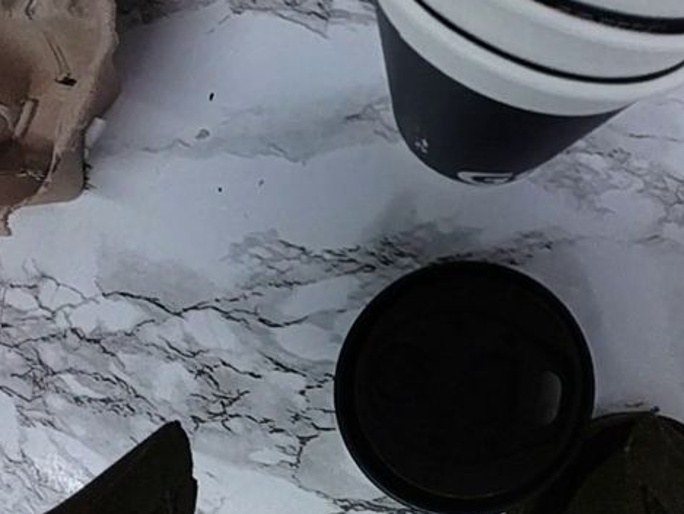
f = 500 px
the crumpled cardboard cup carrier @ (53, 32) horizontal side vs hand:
Left
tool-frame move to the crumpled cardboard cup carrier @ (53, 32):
14.8 cm to the left, 7.9 cm up, 12.1 cm forward
